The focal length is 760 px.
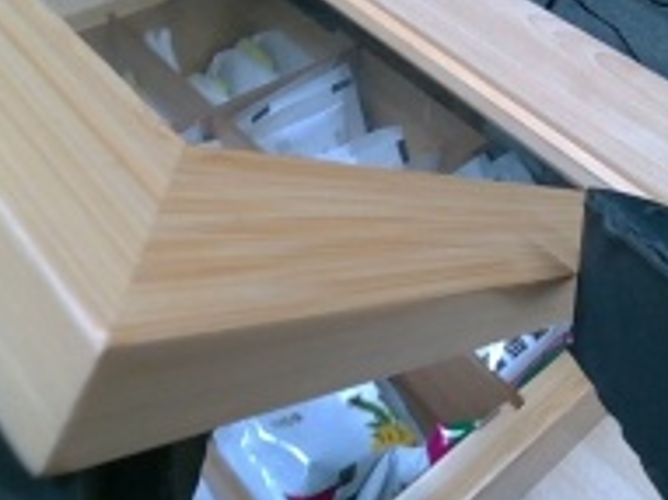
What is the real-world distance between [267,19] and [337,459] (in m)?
0.206

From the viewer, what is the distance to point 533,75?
0.412 m

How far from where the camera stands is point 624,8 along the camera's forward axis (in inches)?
65.96

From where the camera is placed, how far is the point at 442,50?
286 millimetres

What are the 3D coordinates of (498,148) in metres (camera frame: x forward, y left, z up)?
(0.258, -0.056, 0.035)

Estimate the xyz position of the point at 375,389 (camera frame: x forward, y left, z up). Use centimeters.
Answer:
(21.8, -1.2, -3.9)

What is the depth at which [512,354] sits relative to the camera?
23.3 cm

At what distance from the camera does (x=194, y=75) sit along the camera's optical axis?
0.324 meters

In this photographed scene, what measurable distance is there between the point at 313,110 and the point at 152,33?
7.5cm

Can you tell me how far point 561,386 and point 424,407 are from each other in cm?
4.5

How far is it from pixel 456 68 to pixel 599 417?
0.447 ft

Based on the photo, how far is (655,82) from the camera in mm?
418

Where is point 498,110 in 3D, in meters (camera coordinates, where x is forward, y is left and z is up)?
(0.267, -0.058, 0.050)

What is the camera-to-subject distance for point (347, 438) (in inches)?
7.93

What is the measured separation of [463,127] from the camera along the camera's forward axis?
0.266m

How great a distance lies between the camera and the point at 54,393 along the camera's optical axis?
59 millimetres

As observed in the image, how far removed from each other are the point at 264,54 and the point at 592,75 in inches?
7.80

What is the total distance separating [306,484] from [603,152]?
256 mm
